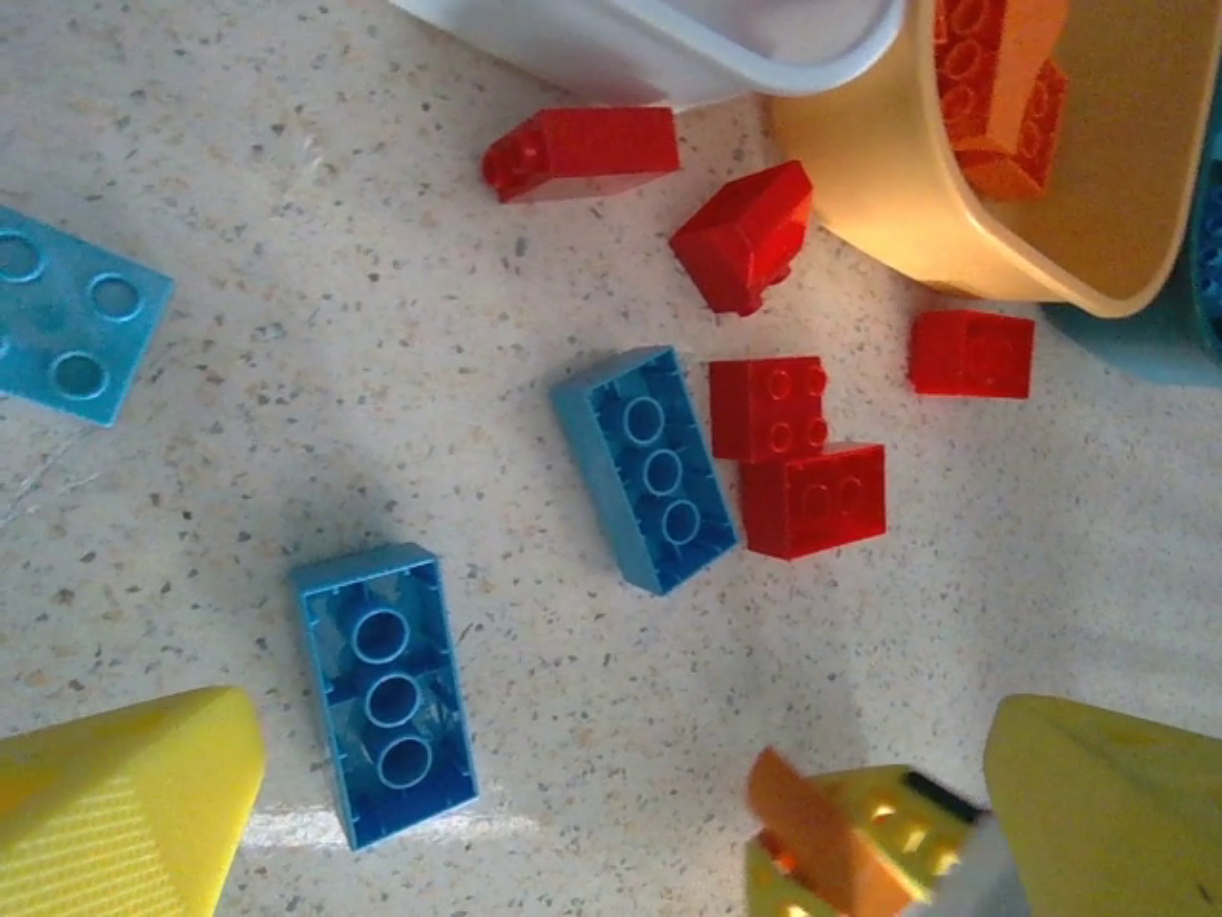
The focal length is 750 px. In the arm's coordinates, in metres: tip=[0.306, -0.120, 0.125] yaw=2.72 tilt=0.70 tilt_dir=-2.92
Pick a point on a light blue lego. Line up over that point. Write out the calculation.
Light blue lego: at (83, 310)
Spot straight below the gripper: (394, 578)
Gap right in the picture ~ -0.058 m
Gap up in the picture ~ 0.058 m
Picture right, in the arm's axes = (cos(yaw), sin(yaw)) = (cos(2.72), sin(2.72)) = (-0.912, 0.409)
Picture up, in the arm's axes = (-sin(yaw), cos(yaw)) = (-0.409, -0.912)
Move = gap right * picture right + gap up * picture up = -0.058 * (-0.912, 0.409) + 0.058 * (-0.409, -0.912) = (0.029, -0.077) m
Goal = tip + move = (0.306, -0.120) + (0.029, -0.077) = (0.335, -0.197) m
Distance to move = sqrt(0.029**2 + (-0.077)**2) = 0.082 m
Already lined up (within 0.02 m)? 0.082 >= 0.02, so no
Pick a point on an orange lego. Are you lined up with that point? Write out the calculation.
Orange lego: at (1003, 176)
Spot straight below the gripper: (394, 578)
Gap right in the picture ~ 0.230 m
Gap up in the picture ~ 0.126 m
Picture right, in the arm's axes = (cos(yaw), sin(yaw)) = (cos(2.72), sin(2.72)) = (-0.912, 0.409)
Picture up, in the arm's axes = (-sin(yaw), cos(yaw)) = (-0.409, -0.912)
Move = gap right * picture right + gap up * picture up = 0.230 * (-0.912, 0.409) + 0.126 * (-0.409, -0.912) = (-0.261, -0.021) m
Goal = tip + move = (0.306, -0.120) + (-0.261, -0.021) = (0.045, -0.141) m
Distance to move = sqrt((-0.261)**2 + (-0.021)**2) = 0.262 m
Lined up (within 0.02 m)? 0.262 >= 0.02, so no
